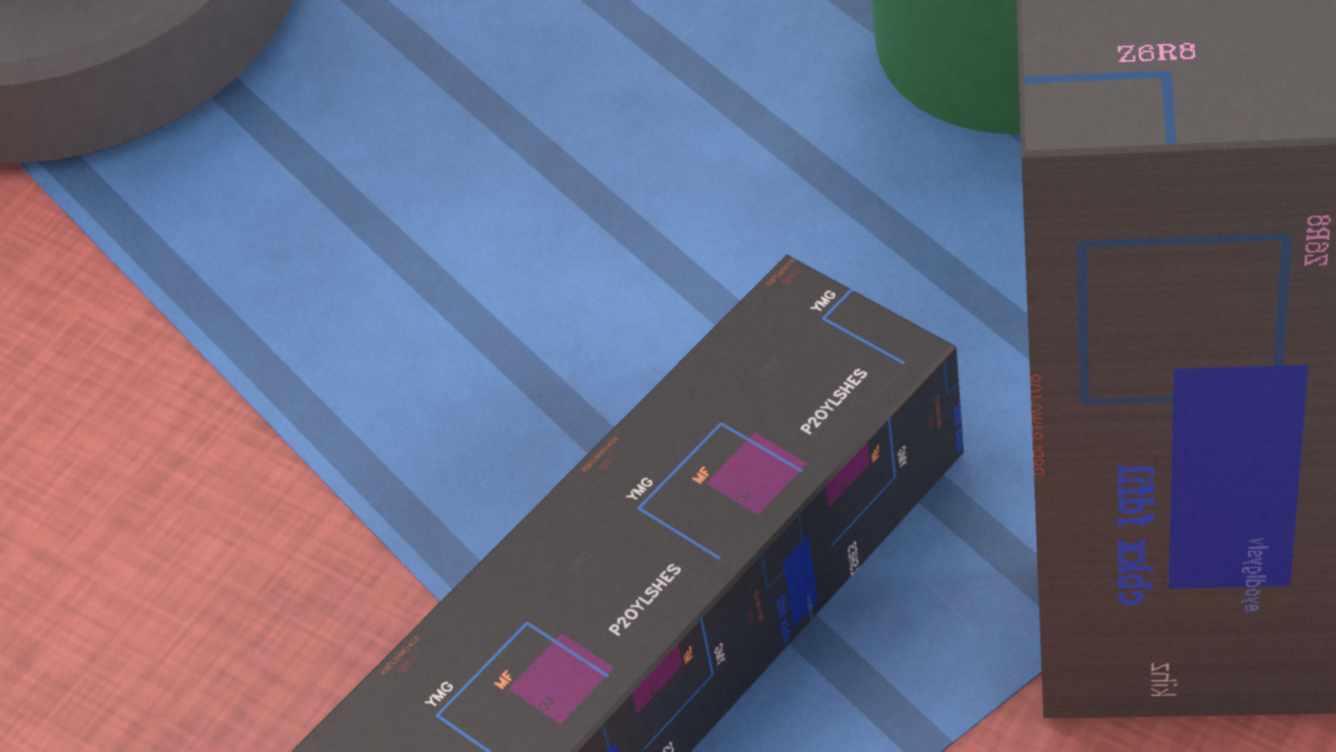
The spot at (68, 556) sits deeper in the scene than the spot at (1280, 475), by 12.7 centimetres.
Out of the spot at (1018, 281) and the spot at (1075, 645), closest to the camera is the spot at (1075, 645).
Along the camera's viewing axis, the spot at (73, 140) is 70.4 centimetres out.
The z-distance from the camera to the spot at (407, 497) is 63.2 centimetres.
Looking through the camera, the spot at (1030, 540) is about 60.4 centimetres away.
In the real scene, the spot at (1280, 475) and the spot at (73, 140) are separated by 33.2 centimetres, point to point.
